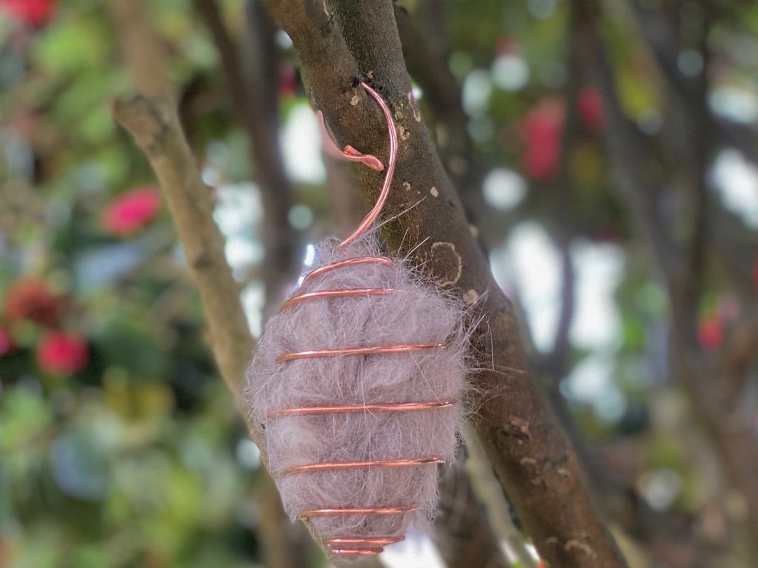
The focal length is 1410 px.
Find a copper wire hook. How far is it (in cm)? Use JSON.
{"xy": [368, 161], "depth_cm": 51.4}
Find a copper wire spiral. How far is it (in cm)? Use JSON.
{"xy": [358, 350], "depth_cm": 49.8}
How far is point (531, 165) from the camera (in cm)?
149.2
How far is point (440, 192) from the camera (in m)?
0.534
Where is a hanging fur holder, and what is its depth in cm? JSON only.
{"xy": [358, 388], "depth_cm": 50.0}
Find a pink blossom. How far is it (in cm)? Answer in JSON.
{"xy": [542, 140], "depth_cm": 148.4}
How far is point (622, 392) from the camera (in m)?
1.811
